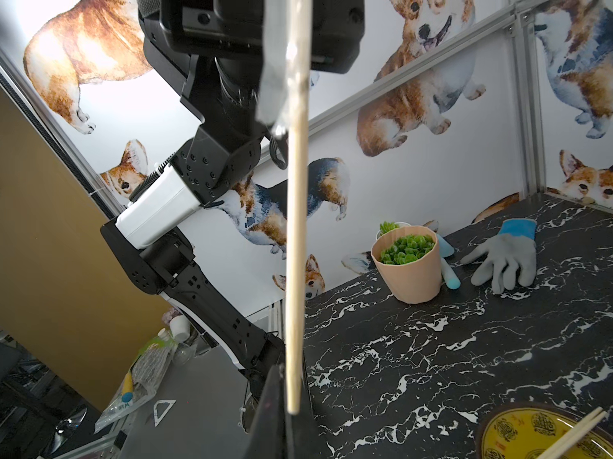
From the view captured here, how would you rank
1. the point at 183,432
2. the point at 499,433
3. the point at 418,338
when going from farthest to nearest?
the point at 183,432
the point at 418,338
the point at 499,433

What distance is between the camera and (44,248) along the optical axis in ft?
2.517

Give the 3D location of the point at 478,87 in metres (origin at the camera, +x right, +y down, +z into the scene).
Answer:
(0.407, -0.318, 0.655)

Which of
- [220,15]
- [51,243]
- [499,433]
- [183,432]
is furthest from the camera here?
[51,243]

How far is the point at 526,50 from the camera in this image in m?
0.618

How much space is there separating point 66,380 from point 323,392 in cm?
115.9

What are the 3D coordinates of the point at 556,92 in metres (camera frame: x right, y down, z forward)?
(0.545, -0.280, 0.616)

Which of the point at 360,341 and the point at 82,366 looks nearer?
the point at 360,341

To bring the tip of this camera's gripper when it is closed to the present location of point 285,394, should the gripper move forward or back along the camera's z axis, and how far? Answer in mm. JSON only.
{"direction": "back", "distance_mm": 19}

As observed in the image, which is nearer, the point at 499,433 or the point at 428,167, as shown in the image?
the point at 499,433

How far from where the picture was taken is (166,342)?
791mm

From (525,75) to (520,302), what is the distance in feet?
1.599

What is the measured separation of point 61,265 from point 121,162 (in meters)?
0.495

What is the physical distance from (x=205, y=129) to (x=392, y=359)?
1.661ft

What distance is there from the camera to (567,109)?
24.15 inches

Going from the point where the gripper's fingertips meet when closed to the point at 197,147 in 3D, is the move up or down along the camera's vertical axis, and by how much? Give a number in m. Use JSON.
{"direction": "up", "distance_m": 0.118}

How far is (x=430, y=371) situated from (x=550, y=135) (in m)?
0.609

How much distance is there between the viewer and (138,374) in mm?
694

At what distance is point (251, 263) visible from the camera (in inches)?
30.35

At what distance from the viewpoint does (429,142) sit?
0.689 meters

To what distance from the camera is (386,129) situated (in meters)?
0.664

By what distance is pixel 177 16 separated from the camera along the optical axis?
4.44 inches

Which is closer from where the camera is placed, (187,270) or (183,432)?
(187,270)

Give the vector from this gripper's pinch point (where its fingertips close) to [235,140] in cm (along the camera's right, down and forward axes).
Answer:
(-5.9, -12.4, 12.5)

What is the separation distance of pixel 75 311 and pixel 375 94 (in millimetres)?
1174

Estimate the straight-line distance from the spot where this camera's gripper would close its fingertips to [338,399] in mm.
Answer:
478

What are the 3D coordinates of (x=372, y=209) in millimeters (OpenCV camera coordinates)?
(179, -53, 739)
